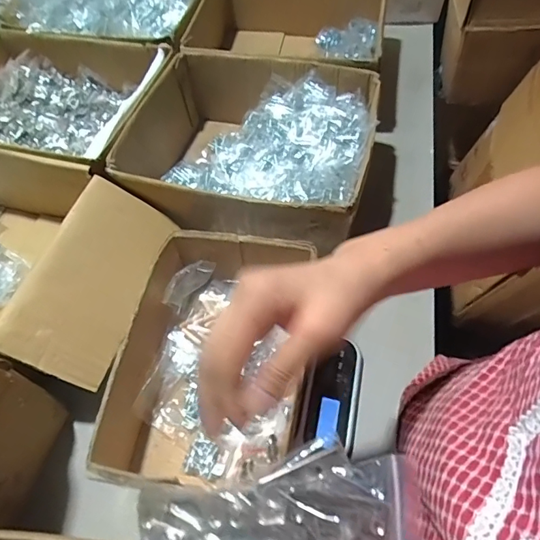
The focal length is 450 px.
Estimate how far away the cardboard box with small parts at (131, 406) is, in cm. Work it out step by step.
Endpoints: (249, 235), (121, 485)
Physical size ≈ 28.7 cm
Apparent size = √((249 − 121)² + (485 − 235)²) = 281 px
Distance from the camera = focal length × physical size ÷ apparent size = 450 × 28.7 ÷ 281 = 46.0 cm
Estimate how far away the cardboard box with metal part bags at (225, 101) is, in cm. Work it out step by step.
Endpoints: (114, 144), (360, 194)
Physical size ≈ 36.1 cm
Apparent size = √((360 − 114)² + (194 − 144)²) = 251 px
Distance from the camera = focal length × physical size ÷ apparent size = 450 × 36.1 ÷ 251 = 64.7 cm
